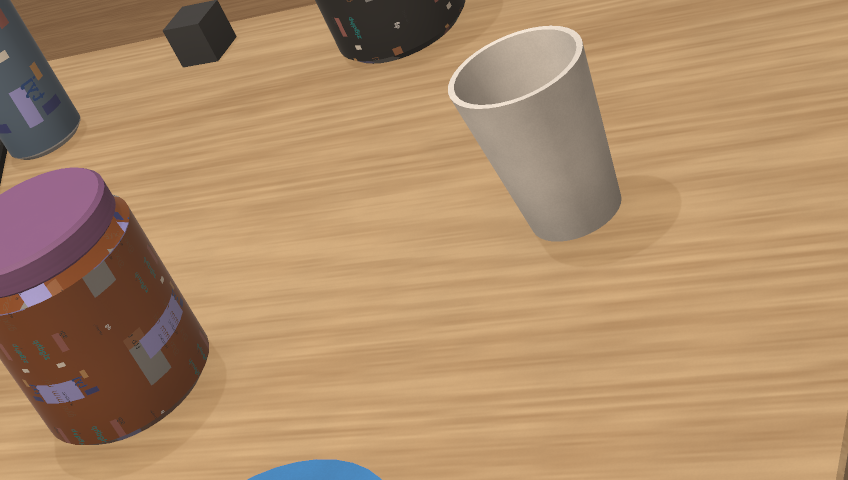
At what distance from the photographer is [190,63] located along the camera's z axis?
3.614ft

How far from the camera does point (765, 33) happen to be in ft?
2.77

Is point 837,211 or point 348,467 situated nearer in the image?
point 348,467

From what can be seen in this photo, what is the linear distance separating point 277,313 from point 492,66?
0.17 meters

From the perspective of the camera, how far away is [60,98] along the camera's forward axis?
3.526ft

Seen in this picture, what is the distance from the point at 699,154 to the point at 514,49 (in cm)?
10.2

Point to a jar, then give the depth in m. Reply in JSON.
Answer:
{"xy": [91, 311], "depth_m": 0.736}

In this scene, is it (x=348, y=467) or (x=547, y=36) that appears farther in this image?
(x=547, y=36)

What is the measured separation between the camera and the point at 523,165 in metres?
0.73

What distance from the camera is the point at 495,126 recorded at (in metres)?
0.72

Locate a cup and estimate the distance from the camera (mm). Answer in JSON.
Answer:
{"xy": [541, 129], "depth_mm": 721}

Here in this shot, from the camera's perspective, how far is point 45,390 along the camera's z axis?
0.76 metres

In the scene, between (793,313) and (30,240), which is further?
(30,240)

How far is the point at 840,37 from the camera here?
81.2 cm

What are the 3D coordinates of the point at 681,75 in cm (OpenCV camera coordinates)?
(13.3, -8.5, 84.2)

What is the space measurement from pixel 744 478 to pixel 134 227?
0.31 m

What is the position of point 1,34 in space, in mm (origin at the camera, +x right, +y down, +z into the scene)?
(-268, -131, 1035)

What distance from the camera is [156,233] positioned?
93.1 cm

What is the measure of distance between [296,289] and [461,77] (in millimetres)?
147
